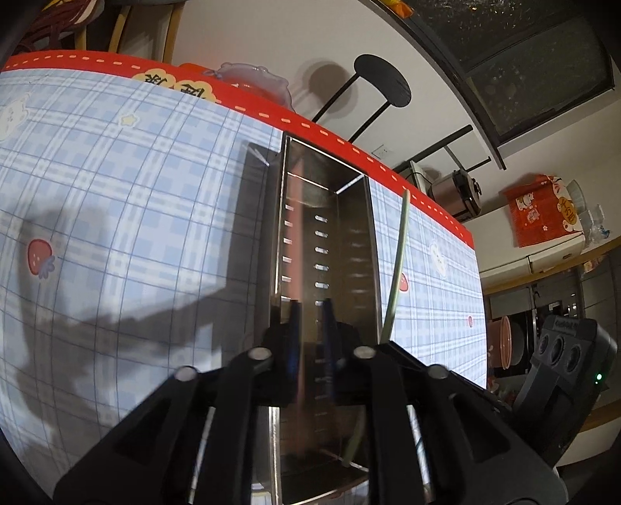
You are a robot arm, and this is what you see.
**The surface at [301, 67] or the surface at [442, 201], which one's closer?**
The surface at [301, 67] is nearer.

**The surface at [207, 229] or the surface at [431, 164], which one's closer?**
The surface at [207, 229] is nearer.

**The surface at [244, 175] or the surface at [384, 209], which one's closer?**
The surface at [244, 175] is nearer.

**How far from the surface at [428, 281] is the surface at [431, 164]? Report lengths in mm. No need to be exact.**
The distance is about 1262 mm.

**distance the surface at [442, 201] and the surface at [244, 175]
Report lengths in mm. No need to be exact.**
That's roughly 1222 mm.

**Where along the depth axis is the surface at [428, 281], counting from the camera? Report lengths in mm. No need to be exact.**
321 mm or so.

